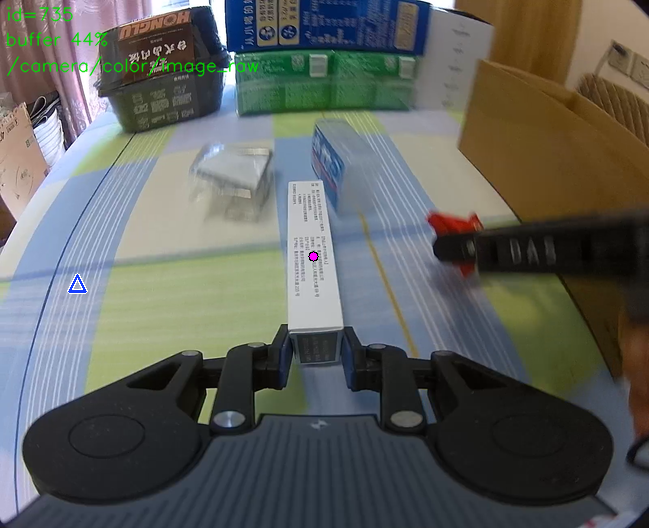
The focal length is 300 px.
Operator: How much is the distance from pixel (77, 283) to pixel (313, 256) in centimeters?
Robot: about 20.1 centimetres
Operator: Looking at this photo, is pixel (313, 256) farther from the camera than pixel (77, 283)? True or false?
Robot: false
